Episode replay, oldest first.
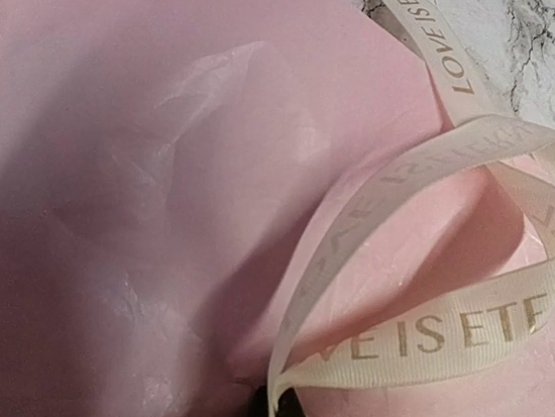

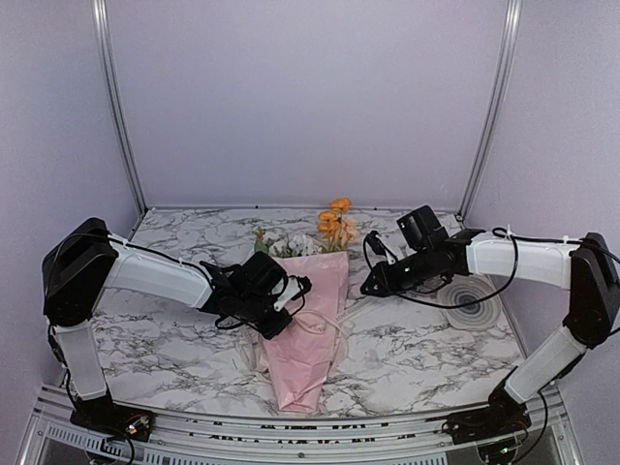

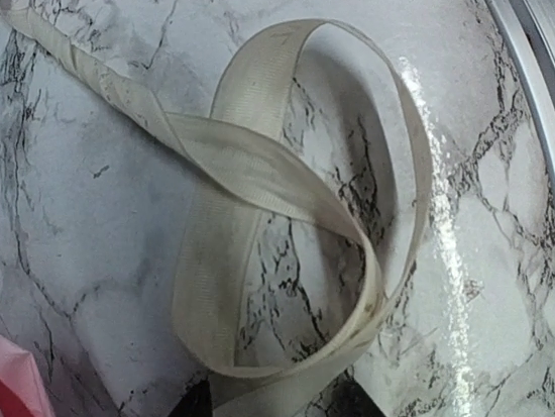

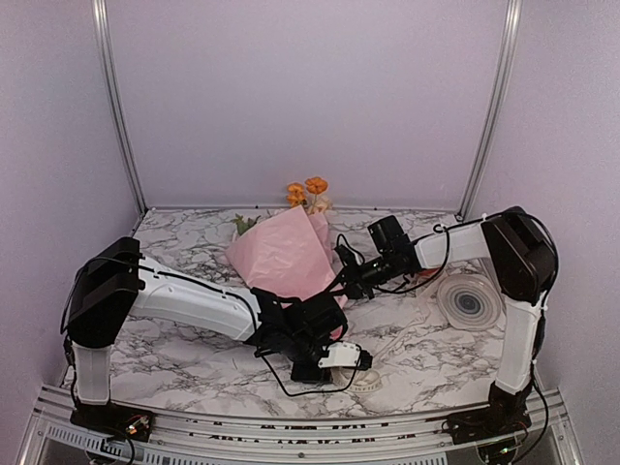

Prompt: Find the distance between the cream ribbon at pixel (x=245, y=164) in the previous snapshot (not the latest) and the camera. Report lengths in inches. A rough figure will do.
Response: The cream ribbon at pixel (x=245, y=164) in the previous snapshot (not the latest) sits about 4 in away.

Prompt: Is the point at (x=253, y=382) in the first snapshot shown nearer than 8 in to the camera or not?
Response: yep

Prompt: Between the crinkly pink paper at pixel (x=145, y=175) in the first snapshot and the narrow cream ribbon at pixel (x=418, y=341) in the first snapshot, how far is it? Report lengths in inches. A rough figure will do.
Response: I get 3 in.

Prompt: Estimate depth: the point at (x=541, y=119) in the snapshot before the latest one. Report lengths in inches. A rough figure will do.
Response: The depth is 3 in.

